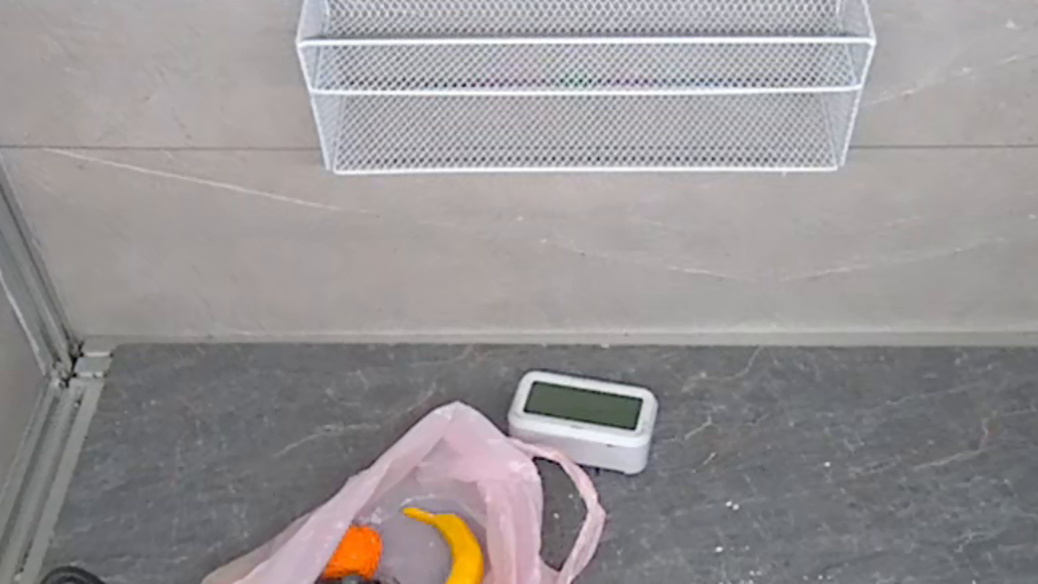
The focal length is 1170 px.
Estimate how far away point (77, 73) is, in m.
1.026
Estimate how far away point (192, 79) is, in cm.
103.6
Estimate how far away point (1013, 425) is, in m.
1.168
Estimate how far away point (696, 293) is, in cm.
121.9
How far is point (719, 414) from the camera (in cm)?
117.9
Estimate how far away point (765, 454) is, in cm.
114.0
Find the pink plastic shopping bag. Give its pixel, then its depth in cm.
(529, 522), 94.9 cm
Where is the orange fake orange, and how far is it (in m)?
(359, 554), 1.006 m
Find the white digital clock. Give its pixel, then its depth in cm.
(604, 425), 110.1 cm
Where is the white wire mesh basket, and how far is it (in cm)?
(478, 78), 102.6 cm
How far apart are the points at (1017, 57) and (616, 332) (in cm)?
47.3
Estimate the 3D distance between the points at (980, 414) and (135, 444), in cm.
84.3
